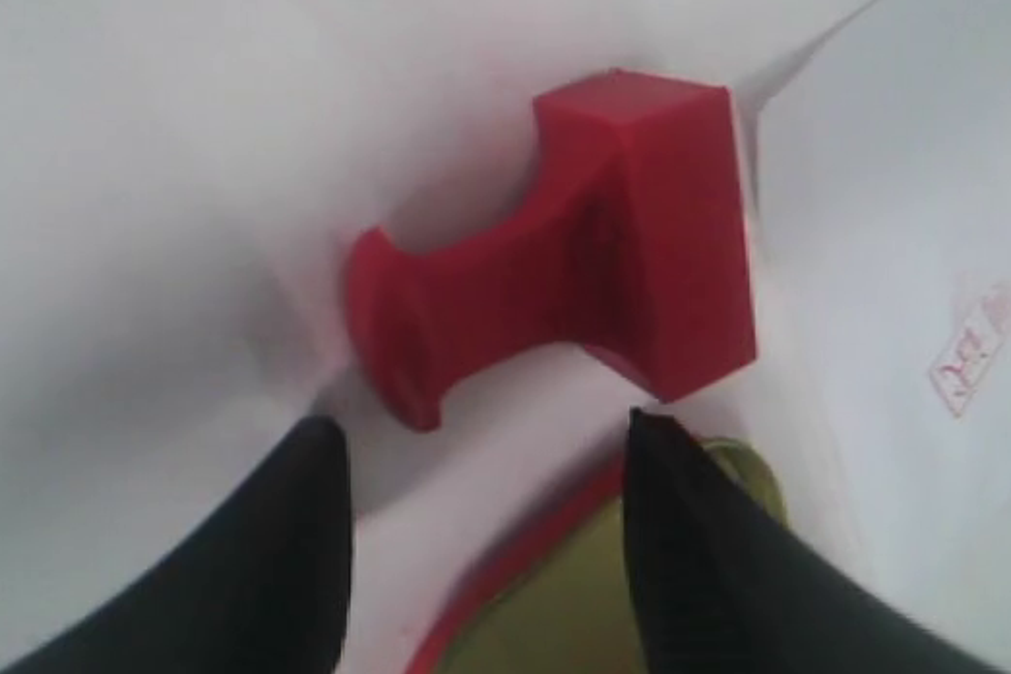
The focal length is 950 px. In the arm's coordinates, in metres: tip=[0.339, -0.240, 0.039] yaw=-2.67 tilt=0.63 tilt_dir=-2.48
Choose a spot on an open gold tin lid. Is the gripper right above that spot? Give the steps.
Open gold tin lid: at (609, 626)
Spot straight below the gripper: (411, 437)
Offset right in the picture: about 0.037 m
Offset up in the picture: about -0.044 m
Picture right, in the arm's axes = (cos(yaw), sin(yaw)) = (cos(-2.67), sin(-2.67)) = (-0.891, -0.454)
Picture up, in the arm's axes = (-sin(yaw), cos(yaw)) = (0.454, -0.891)
Move = offset right * picture right + offset up * picture up = 0.037 * (-0.891, -0.454) + (-0.044) * (0.454, -0.891) = (-0.053, 0.022) m
Goal = tip + move = (0.339, -0.240) + (-0.053, 0.022) = (0.286, -0.218) m
Distance to move = sqrt((-0.053)^2 + 0.022^2) = 0.057 m
Lined up (within 0.02 m)? 0.057 >= 0.02, so no
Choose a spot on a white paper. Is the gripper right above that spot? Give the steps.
White paper: at (938, 198)
Spot straight below the gripper: (411, 437)
Offset right in the picture: about 0.124 m
Offset up in the picture: about 0.020 m
Picture right, in the arm's axes = (cos(yaw), sin(yaw)) = (cos(-2.67), sin(-2.67)) = (-0.891, -0.454)
Picture up, in the arm's axes = (-sin(yaw), cos(yaw)) = (0.454, -0.891)
Move = offset right * picture right + offset up * picture up = 0.124 * (-0.891, -0.454) + 0.020 * (0.454, -0.891) = (-0.101, -0.074) m
Goal = tip + move = (0.339, -0.240) + (-0.101, -0.074) = (0.238, -0.314) m
Distance to move = sqrt((-0.101)^2 + (-0.074)^2) = 0.125 m
Lined up (within 0.02 m)? 0.125 >= 0.02, so no
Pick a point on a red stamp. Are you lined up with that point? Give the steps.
Red stamp: at (580, 246)
Spot straight below the gripper: (411, 437)
Offset right in the picture: about 0.018 m
Offset up in the picture: about 0.028 m
Picture right, in the arm's axes = (cos(yaw), sin(yaw)) = (cos(-2.67), sin(-2.67)) = (-0.891, -0.454)
Picture up, in the arm's axes = (-sin(yaw), cos(yaw)) = (0.454, -0.891)
Move = offset right * picture right + offset up * picture up = 0.018 * (-0.891, -0.454) + 0.028 * (0.454, -0.891) = (-0.003, -0.033) m
Goal = tip + move = (0.339, -0.240) + (-0.003, -0.033) = (0.336, -0.273) m
Distance to move = sqrt((-0.003)^2 + (-0.033)^2) = 0.033 m
Lined up (within 0.02 m)? 0.033 >= 0.02, so no
